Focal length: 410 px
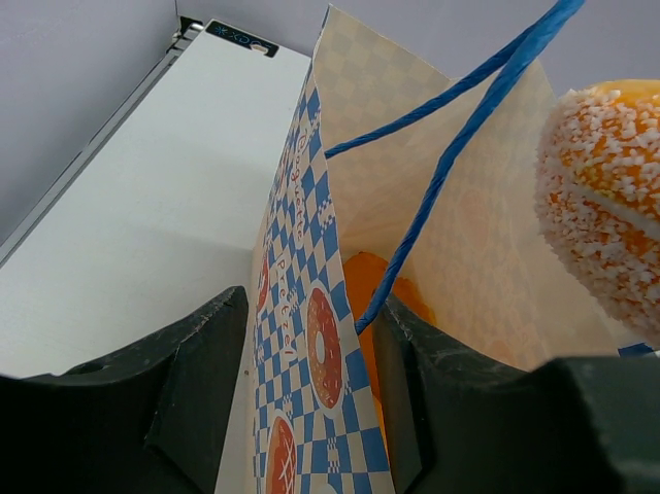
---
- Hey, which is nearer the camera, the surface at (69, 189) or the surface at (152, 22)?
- The surface at (69, 189)
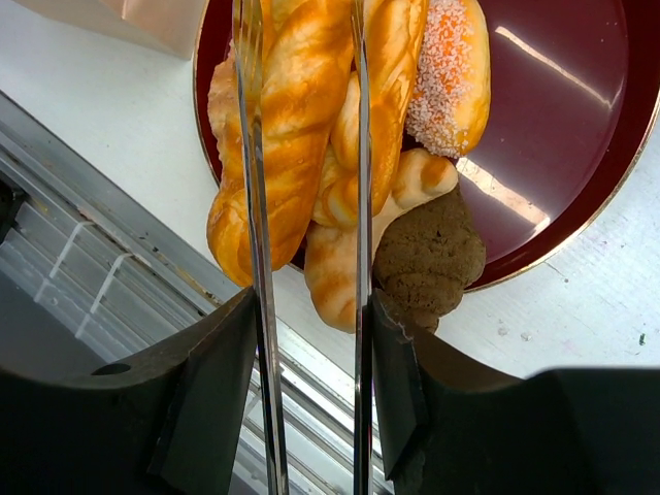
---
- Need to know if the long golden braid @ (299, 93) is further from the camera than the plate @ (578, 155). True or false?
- False
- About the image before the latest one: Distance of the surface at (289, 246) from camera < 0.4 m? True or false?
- True
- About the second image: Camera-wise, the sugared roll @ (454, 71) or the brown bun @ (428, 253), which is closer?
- The sugared roll
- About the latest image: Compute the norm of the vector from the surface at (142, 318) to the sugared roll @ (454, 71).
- 0.316 m
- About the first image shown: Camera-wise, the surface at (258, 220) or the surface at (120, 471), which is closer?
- The surface at (120, 471)
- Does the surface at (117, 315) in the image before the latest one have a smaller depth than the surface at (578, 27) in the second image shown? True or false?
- False
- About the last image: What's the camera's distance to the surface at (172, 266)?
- 0.359 m
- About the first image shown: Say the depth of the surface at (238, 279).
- 0.419 m
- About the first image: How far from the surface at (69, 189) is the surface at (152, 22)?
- 0.294 m
